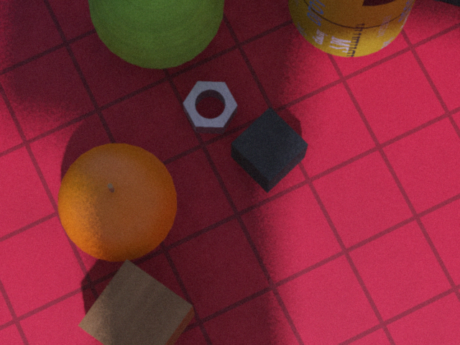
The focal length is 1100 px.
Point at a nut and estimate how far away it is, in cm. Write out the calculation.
Location: (206, 92)
Endpoints: (183, 107), (236, 107)
Size in pixels = 236 - 183 = 53 px
Real size ≈ 2.9 cm
Depth = focal length * real size / size in pixels = 1100 * 2.9 / 53 = 60.2 cm
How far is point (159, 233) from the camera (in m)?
0.557
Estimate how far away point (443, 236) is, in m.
0.596
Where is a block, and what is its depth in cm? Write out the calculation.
Location: (269, 149)
Endpoints: (247, 128), (290, 170)
Size in pixels = sqrt((290 - 247)^2 + (170 - 128)^2) = 60 px
Real size ≈ 3.3 cm
Depth = focal length * real size / size in pixels = 1100 * 3.3 / 60 = 60.5 cm
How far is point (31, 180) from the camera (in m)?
0.602
